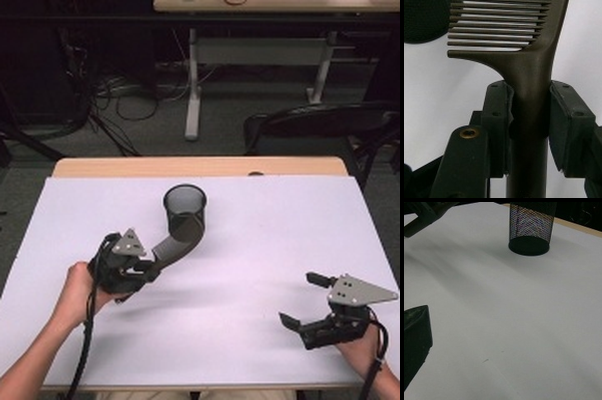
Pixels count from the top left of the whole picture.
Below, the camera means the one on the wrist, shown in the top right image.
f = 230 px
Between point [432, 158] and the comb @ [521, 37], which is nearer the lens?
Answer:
comb @ [521, 37]
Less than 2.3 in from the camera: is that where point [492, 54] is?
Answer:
no
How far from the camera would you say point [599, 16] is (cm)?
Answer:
21.3
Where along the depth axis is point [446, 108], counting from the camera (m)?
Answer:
0.190
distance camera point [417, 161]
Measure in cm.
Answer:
17.6
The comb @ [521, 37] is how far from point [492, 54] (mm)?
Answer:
15
